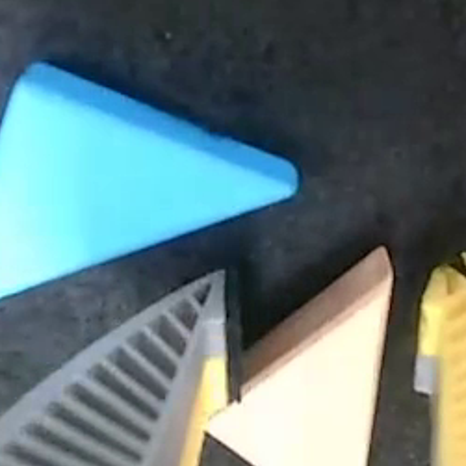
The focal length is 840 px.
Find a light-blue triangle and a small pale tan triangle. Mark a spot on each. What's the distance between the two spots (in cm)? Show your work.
Light-blue triangle: pixel (84, 188), depth: about 10.7 cm
Small pale tan triangle: pixel (309, 407), depth: about 12.5 cm
Offset across the image: about 4.4 cm
Depth offset = 12.5 - 10.7 = 1.8 cm
Total distance = sqrt(offset across the image^2 + depth offset^2) = sqrt(4.4^2 + 1.8^2) = 4.8 cm
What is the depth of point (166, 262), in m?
0.12
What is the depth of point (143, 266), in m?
0.12
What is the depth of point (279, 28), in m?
0.10
